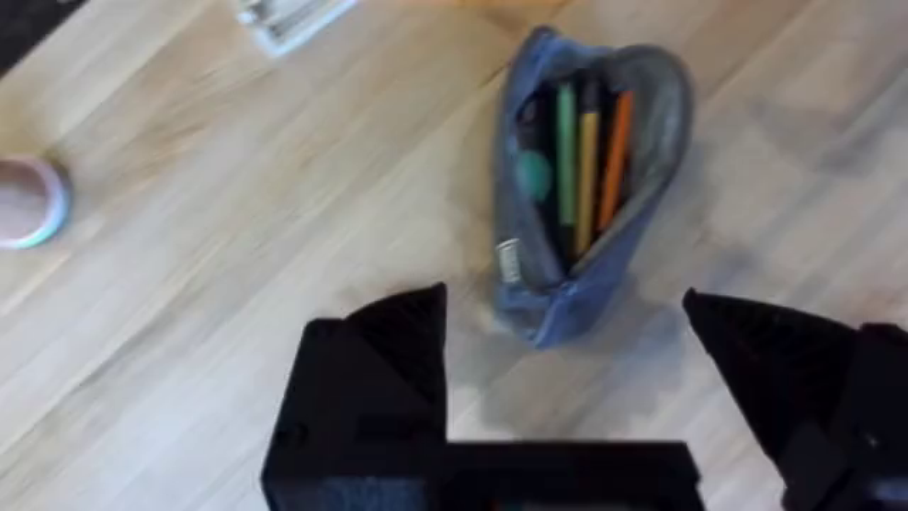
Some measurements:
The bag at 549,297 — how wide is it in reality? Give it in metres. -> It measures about 0.106 metres.
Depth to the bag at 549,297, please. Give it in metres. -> The camera is 0.331 metres from the bag at 549,297.
